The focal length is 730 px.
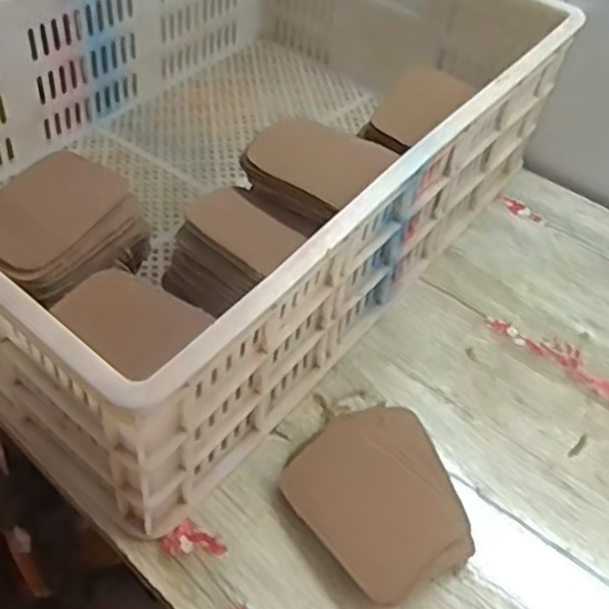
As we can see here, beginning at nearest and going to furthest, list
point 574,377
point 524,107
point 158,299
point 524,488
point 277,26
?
1. point 158,299
2. point 524,488
3. point 574,377
4. point 524,107
5. point 277,26

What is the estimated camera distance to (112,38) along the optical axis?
2.525 feet

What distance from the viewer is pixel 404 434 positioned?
0.591 m

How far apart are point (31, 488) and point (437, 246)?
0.592m

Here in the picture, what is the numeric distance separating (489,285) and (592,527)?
0.787 ft

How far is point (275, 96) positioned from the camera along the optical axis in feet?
2.945

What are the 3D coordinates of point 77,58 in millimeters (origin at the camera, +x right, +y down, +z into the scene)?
(-242, -262, 743)

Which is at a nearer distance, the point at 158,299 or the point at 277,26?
the point at 158,299

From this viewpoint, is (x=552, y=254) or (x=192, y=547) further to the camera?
(x=552, y=254)

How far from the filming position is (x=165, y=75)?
88.3 centimetres

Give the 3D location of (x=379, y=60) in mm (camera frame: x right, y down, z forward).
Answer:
(94, -310, 912)

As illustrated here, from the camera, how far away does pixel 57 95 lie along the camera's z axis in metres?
0.749

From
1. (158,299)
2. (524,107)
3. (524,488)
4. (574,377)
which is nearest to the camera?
(158,299)

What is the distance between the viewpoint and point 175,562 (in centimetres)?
50.8

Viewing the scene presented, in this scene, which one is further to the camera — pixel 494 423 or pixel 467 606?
pixel 494 423

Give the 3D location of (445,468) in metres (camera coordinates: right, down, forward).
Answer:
(0.106, 0.125, 0.577)

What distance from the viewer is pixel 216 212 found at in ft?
1.931

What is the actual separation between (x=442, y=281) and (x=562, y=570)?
0.275 m

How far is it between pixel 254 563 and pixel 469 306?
1.052 feet

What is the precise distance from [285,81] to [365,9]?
13.2cm

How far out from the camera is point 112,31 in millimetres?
763

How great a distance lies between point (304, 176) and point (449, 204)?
0.161 m

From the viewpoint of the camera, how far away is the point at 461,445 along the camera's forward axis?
23.37 inches
